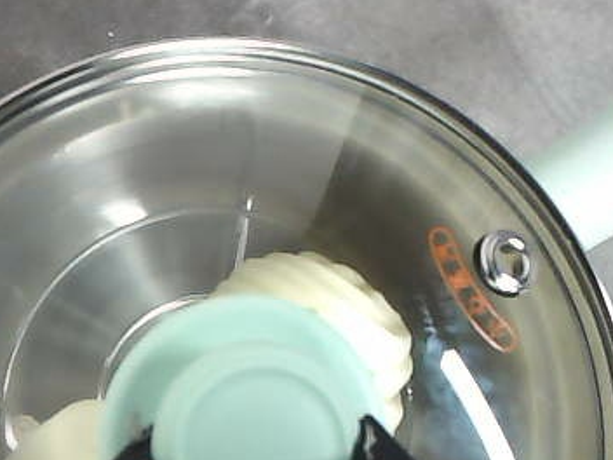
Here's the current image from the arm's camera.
Tell me the distance from the camera to the lid knob at x=249, y=450. Answer: 104mm
Estimate the camera's range to pixel x=171, y=84. Answer: 157mm
What depth does the camera see pixel x=509, y=448 at? Answer: 165mm
Find the depth of pixel x=244, y=445. Answer: 104mm
Is the gap between the camera and pixel x=598, y=138 smaller than 90mm? Answer: No
What depth would a depth sensor at the camera report for pixel x=296, y=126? Answer: 168mm
does pixel x=253, y=438 exceed 50mm in distance from the camera Answer: Yes
